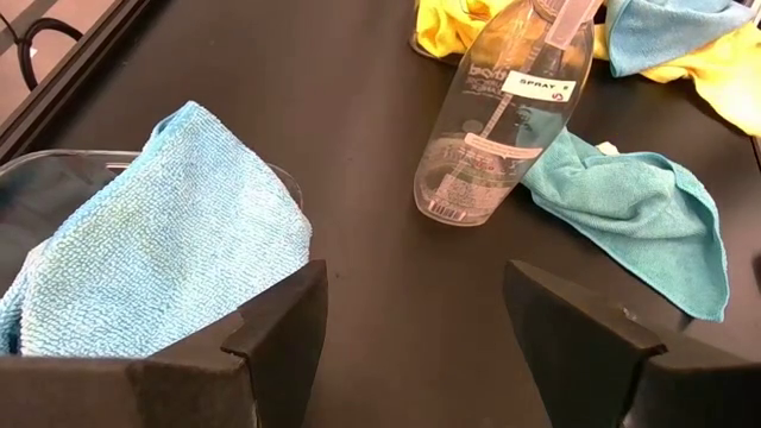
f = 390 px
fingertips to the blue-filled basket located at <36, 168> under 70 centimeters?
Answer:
yep
